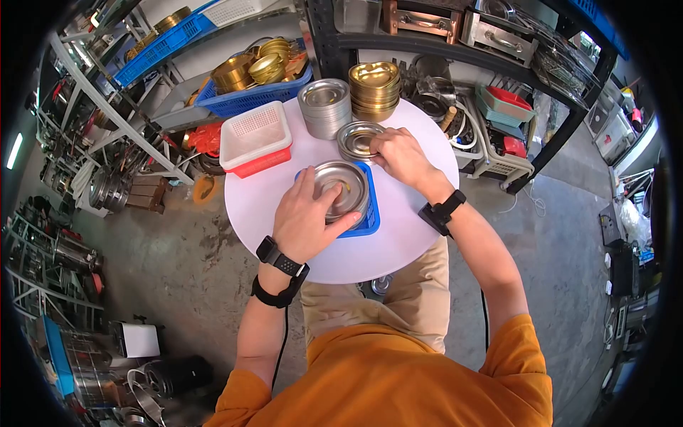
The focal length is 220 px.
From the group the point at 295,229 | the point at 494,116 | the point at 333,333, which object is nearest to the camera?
the point at 295,229

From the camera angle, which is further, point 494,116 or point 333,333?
point 494,116

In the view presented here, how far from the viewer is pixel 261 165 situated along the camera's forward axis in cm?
48.1

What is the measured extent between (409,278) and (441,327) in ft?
0.555

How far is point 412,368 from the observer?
0.816 feet

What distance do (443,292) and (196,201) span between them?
1613 millimetres

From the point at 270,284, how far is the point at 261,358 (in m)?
0.148

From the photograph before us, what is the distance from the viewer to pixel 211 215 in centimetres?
133.4

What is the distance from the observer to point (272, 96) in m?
0.756

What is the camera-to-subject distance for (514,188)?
107.2 centimetres

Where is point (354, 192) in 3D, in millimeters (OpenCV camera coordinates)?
(32, -36, 371)

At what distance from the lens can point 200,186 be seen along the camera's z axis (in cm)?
140.7

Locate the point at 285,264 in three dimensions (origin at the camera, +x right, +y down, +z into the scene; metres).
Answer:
(-0.068, 0.068, 0.284)

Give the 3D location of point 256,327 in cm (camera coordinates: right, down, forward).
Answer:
(-12.5, 17.9, 29.5)

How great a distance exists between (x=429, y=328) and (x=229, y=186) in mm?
617

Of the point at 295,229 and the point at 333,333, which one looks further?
the point at 333,333

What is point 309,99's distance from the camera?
1.463 ft

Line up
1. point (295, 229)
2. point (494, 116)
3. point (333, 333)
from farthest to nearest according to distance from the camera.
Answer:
1. point (494, 116)
2. point (333, 333)
3. point (295, 229)

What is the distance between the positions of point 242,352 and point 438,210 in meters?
0.416

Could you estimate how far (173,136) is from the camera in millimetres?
1168

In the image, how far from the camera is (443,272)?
0.529m

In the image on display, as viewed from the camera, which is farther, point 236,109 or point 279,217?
point 236,109

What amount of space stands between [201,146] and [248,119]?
97.3 cm
